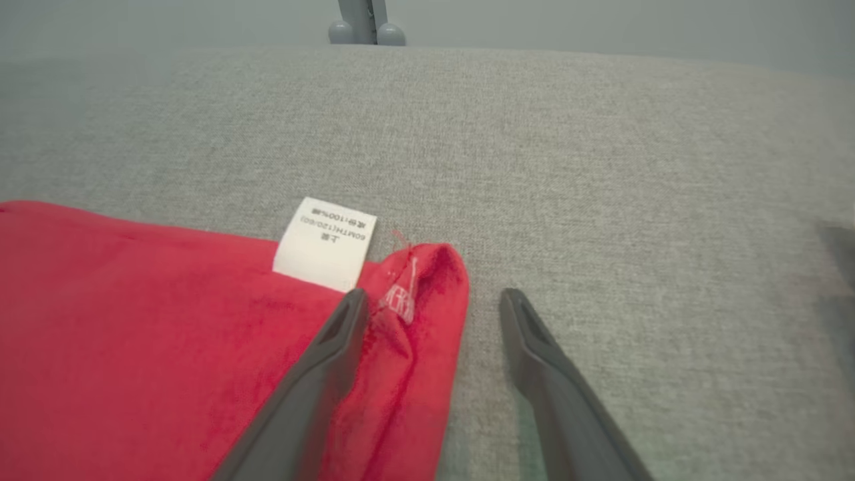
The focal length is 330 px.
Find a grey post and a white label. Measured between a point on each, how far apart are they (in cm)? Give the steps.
Grey post: pixel (363, 23), depth ≈ 47.6 cm
White label: pixel (325, 243), depth ≈ 10.6 cm
Difference in the image plane ≈ 35.7 cm
Depth difference = 47.6 − 10.6 = 37.0 cm
Distance = √(difference in the image plane² + depth difference²) = √(35.7² + 37.0²) = 51.4 cm
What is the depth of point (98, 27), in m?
0.499
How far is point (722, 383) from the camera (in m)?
0.089
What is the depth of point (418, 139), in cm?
14.4
